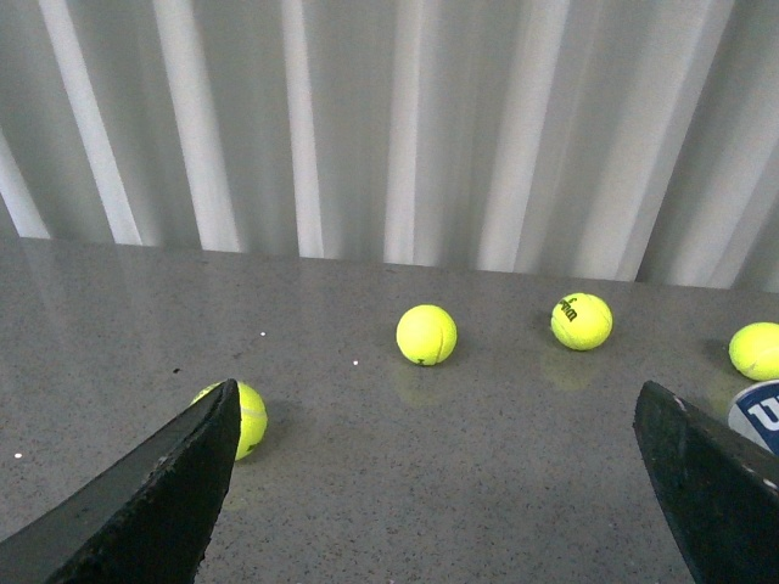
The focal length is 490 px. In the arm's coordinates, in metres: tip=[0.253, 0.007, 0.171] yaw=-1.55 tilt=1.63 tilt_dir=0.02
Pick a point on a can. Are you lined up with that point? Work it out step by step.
Can: pixel (757, 416)
Where the gripper would land if lowered vertically: below the image
Offset right in the image ≈ 0.294 m
Offset up in the image ≈ 0.222 m
Image right, in the arm's axes = (cos(yaw), sin(yaw)) = (cos(-1.55), sin(-1.55)) = (0.021, -1.000)
Image up, in the arm's axes = (-sin(yaw), cos(yaw)) = (1.000, 0.021)
Move = offset right × image right + offset up × image up = 0.294 × (0.021, -1.000) + 0.222 × (1.000, 0.021) = (0.228, -0.289) m
Goal = tip + move = (0.253, 0.007) + (0.228, -0.289) = (0.481, -0.282) m
Length of the move = √(0.228² + (-0.289)²) = 0.368 m
Lined up (within 0.02 m)? 0.368 ≥ 0.02, so no
